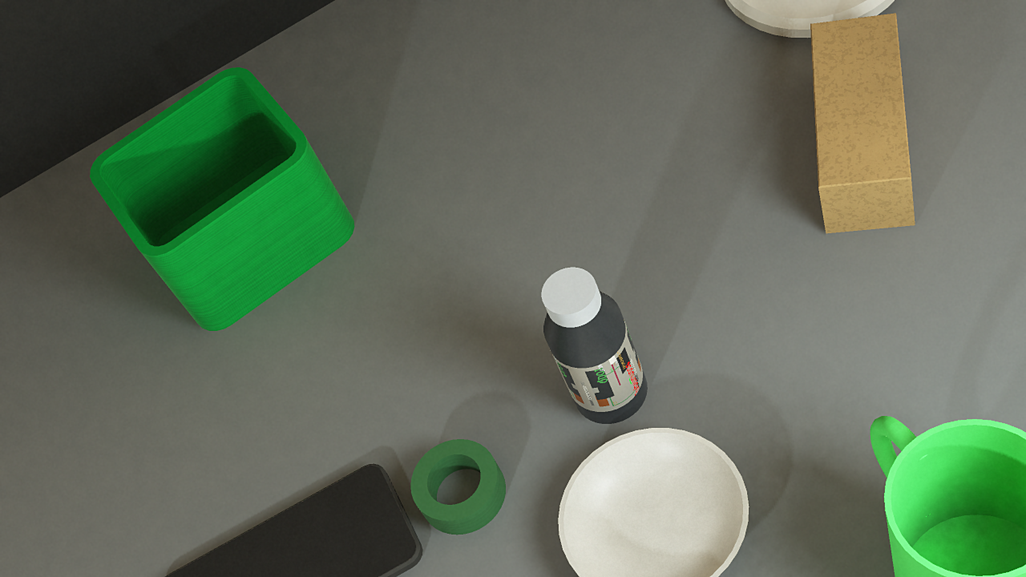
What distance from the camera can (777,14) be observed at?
101.7 centimetres

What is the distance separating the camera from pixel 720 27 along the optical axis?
41.25 inches

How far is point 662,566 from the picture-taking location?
0.840m

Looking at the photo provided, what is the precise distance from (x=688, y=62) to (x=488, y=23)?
0.512ft

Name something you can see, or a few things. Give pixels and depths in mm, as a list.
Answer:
- bottle (592, 347): 837 mm
- box (861, 125): 913 mm

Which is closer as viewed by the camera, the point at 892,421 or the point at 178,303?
the point at 892,421

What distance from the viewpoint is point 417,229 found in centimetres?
101.9

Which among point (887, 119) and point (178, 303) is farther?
point (178, 303)

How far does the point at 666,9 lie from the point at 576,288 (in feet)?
1.047

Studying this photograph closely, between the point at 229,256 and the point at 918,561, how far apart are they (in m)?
0.476

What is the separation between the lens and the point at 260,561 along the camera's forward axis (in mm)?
902

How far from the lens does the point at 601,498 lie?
2.850 ft

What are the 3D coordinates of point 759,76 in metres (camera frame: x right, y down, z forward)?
(0.161, -0.139, 1.016)

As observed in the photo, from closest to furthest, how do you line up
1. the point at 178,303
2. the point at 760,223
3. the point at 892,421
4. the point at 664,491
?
the point at 892,421 < the point at 664,491 < the point at 760,223 < the point at 178,303

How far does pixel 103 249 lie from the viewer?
1082 mm

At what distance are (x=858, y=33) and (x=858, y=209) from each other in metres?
0.117

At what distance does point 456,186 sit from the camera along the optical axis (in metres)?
1.031

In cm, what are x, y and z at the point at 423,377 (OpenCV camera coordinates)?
(-5.5, 5.5, 95.3)
